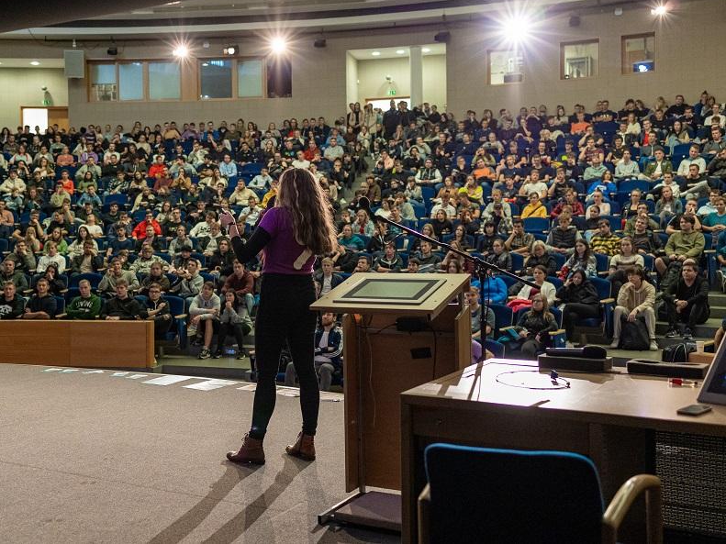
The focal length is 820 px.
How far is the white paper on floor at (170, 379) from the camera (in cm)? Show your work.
Edge pixels: (143, 382), (192, 378)
Actual size across the line of sight ~ 38.6 cm
Size in the image = sqrt((192 - 143)**2 + (382 - 378)**2) = 49 px
Distance = focal length * actual size / size in the image = 820 * 38.6 / 49 = 646.0 cm
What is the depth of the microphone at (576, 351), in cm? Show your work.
Edge pixels: (547, 349), (607, 352)
Actual size across the line of sight ~ 19.7 cm
Size in the image = sqrt((607 - 547)**2 + (352 - 349)**2) = 60 px
Distance = focal length * actual size / size in the image = 820 * 19.7 / 60 = 269.2 cm
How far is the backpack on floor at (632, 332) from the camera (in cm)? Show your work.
Edge pixels: (638, 318), (637, 350)
Actual size across the line of sight ~ 30.1 cm
Size in the image = sqrt((638 - 637)**2 + (350 - 318)**2) = 32 px
Distance = focal length * actual size / size in the image = 820 * 30.1 / 32 = 771.3 cm
